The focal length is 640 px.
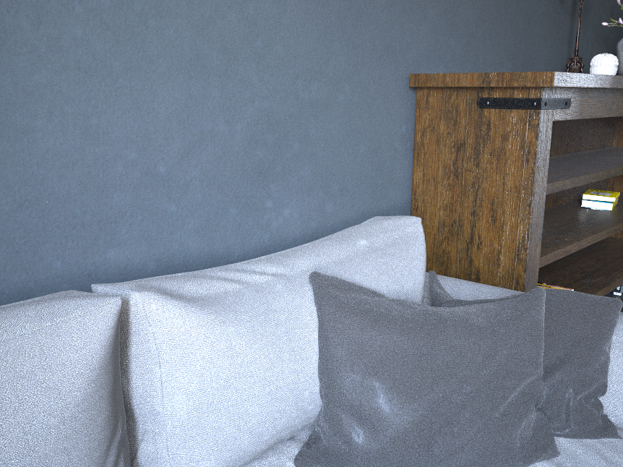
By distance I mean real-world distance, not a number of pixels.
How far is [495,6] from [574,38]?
764mm

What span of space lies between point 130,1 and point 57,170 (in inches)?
14.5

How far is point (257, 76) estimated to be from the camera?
1.55 m

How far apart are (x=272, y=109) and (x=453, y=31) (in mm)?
881

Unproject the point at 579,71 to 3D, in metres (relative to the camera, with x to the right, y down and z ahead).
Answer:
(1.08, -0.65, 2.61)

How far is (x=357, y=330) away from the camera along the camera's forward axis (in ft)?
3.94

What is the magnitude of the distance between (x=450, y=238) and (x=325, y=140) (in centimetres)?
54

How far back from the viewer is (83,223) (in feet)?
4.17

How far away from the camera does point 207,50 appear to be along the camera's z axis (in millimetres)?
1432

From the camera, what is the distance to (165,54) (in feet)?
4.44

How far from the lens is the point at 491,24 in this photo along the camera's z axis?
92.2 inches

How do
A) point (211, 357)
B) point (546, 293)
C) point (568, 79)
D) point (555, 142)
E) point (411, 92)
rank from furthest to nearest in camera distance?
point (555, 142)
point (411, 92)
point (568, 79)
point (546, 293)
point (211, 357)

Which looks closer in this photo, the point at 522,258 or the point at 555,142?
the point at 522,258

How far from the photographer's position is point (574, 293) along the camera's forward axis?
4.84 feet

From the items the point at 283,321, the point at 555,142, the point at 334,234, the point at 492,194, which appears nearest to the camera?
the point at 283,321

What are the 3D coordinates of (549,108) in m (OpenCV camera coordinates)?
(0.66, -0.35, 1.80)

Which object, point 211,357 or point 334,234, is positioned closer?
point 211,357

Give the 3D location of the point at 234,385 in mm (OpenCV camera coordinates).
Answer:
(-135, 267, 1118)

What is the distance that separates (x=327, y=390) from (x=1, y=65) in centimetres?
82

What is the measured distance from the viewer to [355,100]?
6.03 feet

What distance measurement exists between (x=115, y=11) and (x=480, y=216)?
3.90ft

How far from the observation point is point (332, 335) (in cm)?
120

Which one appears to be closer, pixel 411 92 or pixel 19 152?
pixel 19 152
